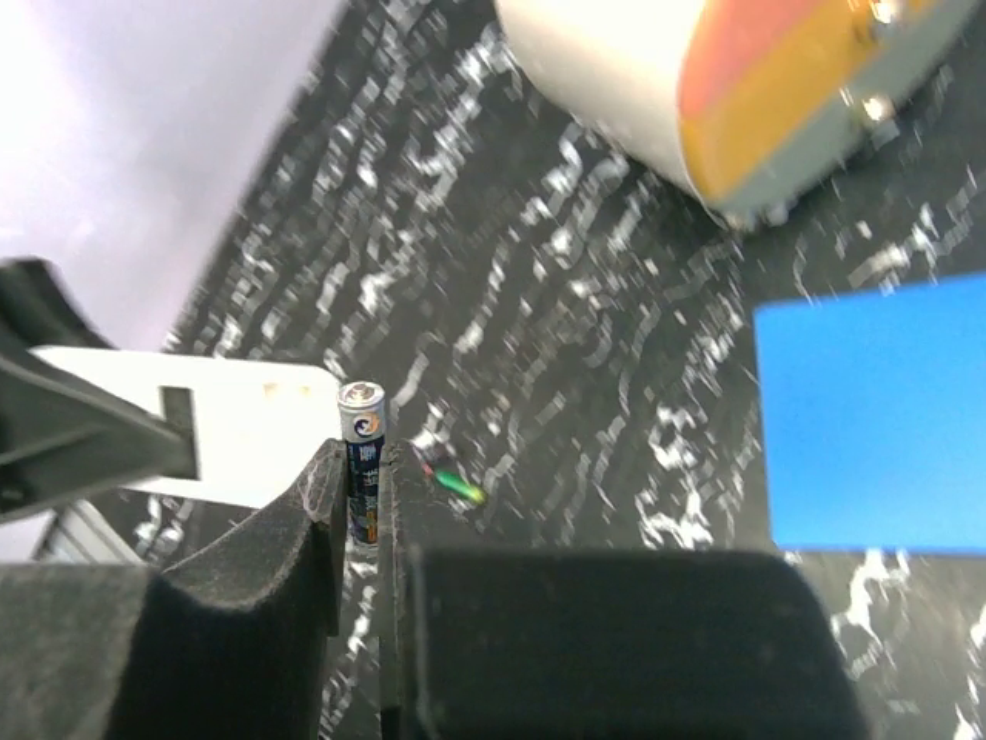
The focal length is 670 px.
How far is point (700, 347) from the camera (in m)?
0.47
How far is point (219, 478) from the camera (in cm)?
24.7
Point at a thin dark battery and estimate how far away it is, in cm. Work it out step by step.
Location: (362, 393)
Edges: (362, 383), (362, 543)
Apparent size = 543 - 383 = 160 px
Actual size ≈ 3.5 cm
Distance = focal length * actual size / apparent size = 670 * 3.5 / 160 = 14.7 cm
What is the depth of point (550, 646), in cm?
3.1
